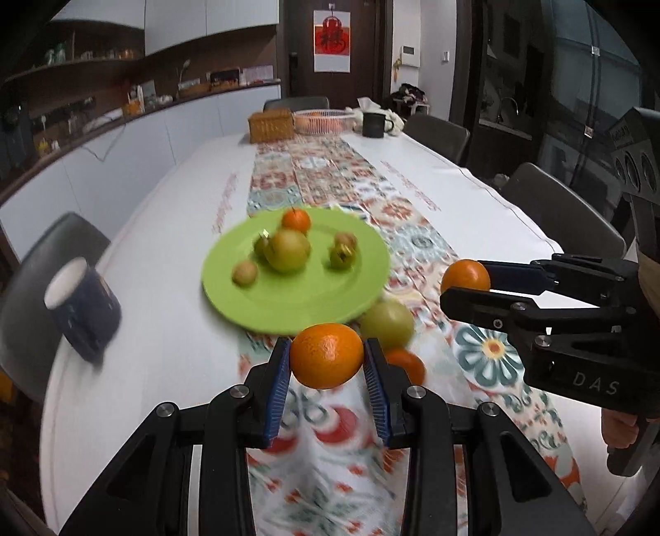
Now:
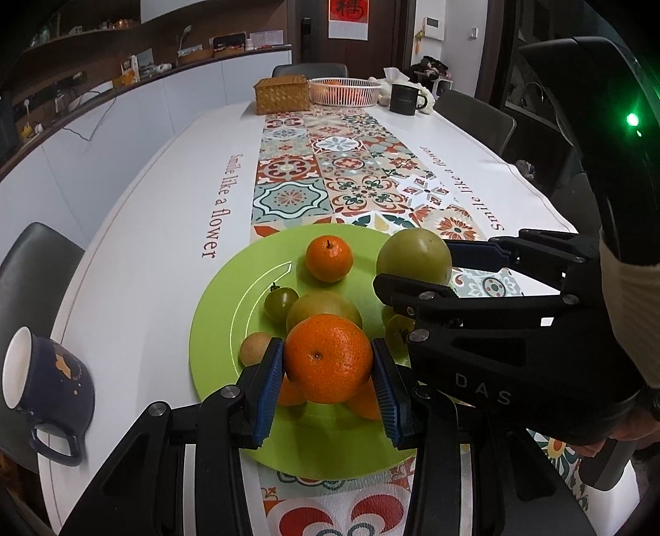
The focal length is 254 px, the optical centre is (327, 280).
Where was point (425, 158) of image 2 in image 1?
[381, 168]
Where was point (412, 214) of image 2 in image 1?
[362, 203]
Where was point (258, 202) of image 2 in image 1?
[251, 201]
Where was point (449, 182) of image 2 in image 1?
[398, 183]
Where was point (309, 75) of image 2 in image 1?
[295, 108]
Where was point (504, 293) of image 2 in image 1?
[434, 247]
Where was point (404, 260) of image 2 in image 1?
moved
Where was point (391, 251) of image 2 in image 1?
moved
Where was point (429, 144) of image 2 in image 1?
[389, 158]
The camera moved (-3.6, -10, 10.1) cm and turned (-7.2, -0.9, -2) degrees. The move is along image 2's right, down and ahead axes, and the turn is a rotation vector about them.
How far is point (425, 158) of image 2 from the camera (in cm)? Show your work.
Same point in image 1: (381, 168)
Lens distortion: too large to triangulate
Depth by eye ≈ 42.1 cm
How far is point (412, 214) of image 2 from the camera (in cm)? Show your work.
Same point in image 1: (362, 203)
Lens distortion: small
Without the rotation = (362, 203) rotated by (7.2, 0.9, 2) degrees = (371, 168)
Shift in y = 168 − 214 = -46 px
Pixels from centre = 168 − 280 = -112 px
Depth = (focal length × move down − pixels from centre × move ahead) / shift = (254 × (-10) − (-112) × 10.1) / (-46) = (-2540 − (-1131.2)) / (-46) = -1408.8 / (-46) = 30.6 cm
